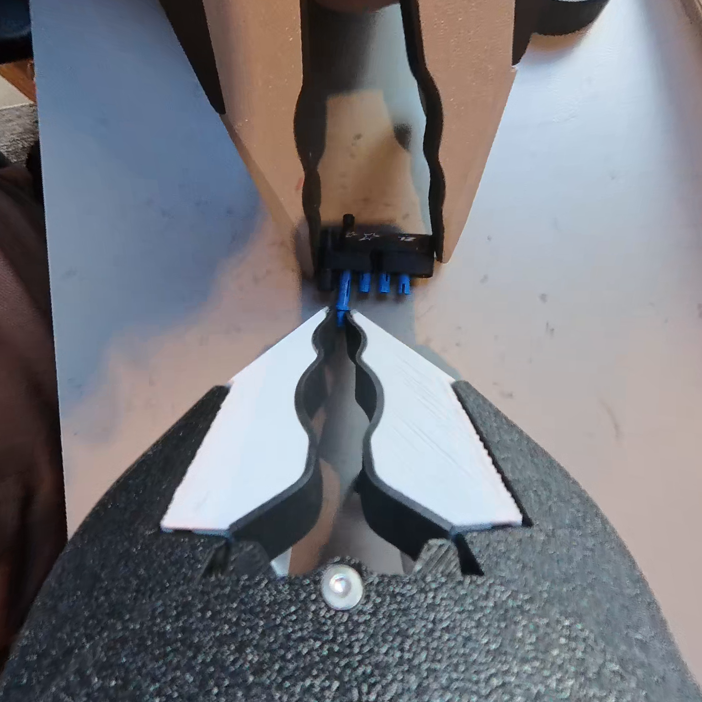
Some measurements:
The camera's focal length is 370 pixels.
Does point column 44, row 490 or point column 663, row 173 sit farther from the camera?

point column 44, row 490

depth from camera for point column 357, row 641
I need it in cm. No need to be exact. Say it as you would aloud.

five centimetres

Which is further off, point column 6, row 172 or point column 489, row 444?

point column 6, row 172

